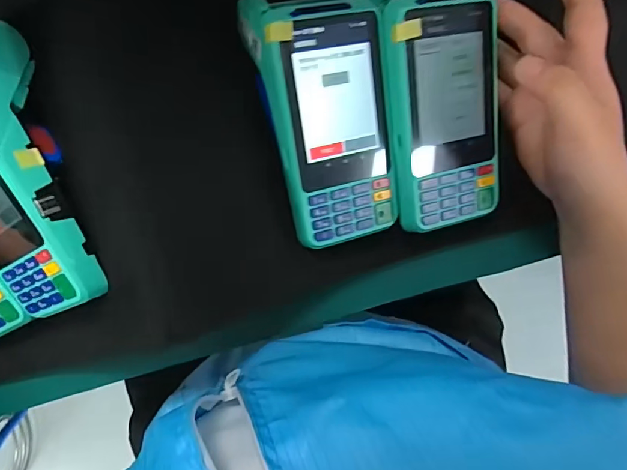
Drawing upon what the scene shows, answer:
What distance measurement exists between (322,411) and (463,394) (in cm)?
6.6

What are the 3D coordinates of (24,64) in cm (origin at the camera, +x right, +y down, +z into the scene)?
(-16.7, -9.9, 24.9)

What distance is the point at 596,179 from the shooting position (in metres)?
0.291

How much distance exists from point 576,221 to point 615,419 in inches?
6.55

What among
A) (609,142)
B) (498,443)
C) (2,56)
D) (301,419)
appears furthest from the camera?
(609,142)

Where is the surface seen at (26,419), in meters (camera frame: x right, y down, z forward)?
(-0.715, 0.461, 1.039)

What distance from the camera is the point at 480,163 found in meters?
0.319

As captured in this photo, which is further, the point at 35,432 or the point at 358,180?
the point at 35,432

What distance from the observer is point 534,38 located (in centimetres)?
30.5

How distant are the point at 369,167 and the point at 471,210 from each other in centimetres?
8.2

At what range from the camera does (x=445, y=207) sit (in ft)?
1.035

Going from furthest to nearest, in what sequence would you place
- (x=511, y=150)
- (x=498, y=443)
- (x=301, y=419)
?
(x=511, y=150) → (x=301, y=419) → (x=498, y=443)

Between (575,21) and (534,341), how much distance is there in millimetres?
372

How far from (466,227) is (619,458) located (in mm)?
201

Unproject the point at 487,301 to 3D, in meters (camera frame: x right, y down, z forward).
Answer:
(0.221, 0.085, 0.581)

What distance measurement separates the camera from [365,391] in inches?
8.79

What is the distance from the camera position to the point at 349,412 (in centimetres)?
21.2

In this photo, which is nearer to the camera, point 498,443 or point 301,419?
point 498,443

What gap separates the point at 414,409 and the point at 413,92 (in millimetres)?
189

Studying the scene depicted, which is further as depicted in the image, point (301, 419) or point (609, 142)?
point (609, 142)

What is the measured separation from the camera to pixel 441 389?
0.697 ft

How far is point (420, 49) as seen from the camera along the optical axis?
0.282m

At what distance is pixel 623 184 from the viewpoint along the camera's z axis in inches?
11.52
